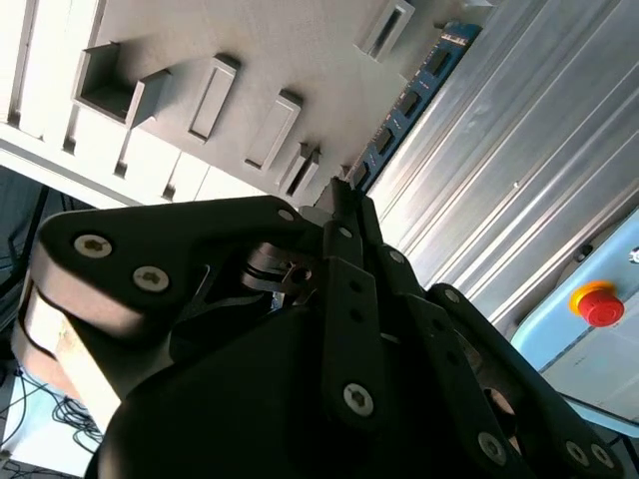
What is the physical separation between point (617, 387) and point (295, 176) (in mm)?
382

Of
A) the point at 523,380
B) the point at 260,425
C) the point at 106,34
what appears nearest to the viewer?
the point at 260,425

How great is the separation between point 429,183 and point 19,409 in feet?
6.446

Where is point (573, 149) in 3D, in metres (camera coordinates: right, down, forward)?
(0.192, -0.066, 0.295)

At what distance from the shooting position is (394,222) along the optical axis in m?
0.328

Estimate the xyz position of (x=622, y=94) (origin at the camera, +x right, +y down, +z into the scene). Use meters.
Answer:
(0.214, -0.100, 0.275)

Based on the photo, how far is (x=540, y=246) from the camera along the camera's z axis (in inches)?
13.31

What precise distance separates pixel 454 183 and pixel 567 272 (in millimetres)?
130

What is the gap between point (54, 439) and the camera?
1684 millimetres

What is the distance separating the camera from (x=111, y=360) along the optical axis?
69 mm

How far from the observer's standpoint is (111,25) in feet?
0.819

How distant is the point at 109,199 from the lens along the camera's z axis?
12.57 inches

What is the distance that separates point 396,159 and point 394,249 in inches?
7.03

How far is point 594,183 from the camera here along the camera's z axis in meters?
0.308

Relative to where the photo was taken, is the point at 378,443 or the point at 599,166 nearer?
the point at 378,443

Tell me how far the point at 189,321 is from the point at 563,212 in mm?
326

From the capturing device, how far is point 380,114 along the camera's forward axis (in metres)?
0.278

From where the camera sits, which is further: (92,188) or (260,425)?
(92,188)

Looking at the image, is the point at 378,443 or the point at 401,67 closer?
the point at 378,443

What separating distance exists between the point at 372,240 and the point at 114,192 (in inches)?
10.38

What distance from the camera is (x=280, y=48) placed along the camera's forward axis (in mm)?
255

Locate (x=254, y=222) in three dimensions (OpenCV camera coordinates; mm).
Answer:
(-17, -4, 107)

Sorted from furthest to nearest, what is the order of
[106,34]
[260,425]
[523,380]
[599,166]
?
[599,166], [106,34], [523,380], [260,425]
